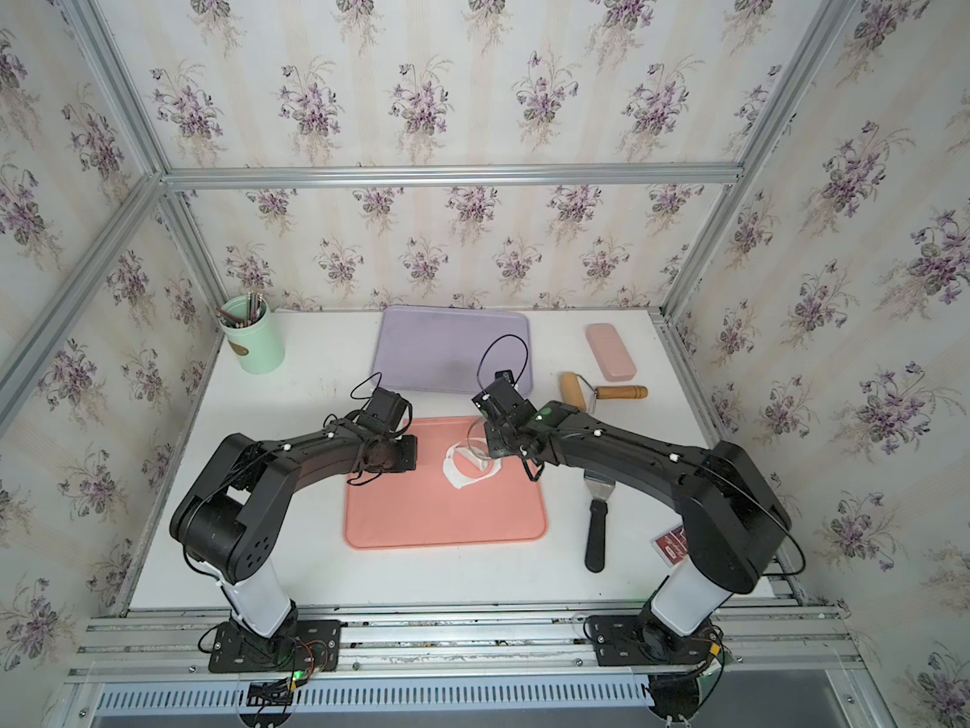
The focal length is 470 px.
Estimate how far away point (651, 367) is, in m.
1.116
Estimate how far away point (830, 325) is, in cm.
80.7
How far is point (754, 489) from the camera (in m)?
0.478
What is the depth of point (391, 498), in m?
0.904
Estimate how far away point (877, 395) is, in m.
0.726
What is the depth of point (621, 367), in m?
1.099
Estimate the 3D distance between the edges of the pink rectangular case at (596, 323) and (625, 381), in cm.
17.3
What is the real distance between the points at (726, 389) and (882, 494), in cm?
38.0
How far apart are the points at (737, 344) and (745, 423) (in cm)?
17.3
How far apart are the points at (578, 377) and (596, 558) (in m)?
0.394
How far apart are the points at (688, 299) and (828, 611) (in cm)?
71.5
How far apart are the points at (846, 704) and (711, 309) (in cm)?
75.6
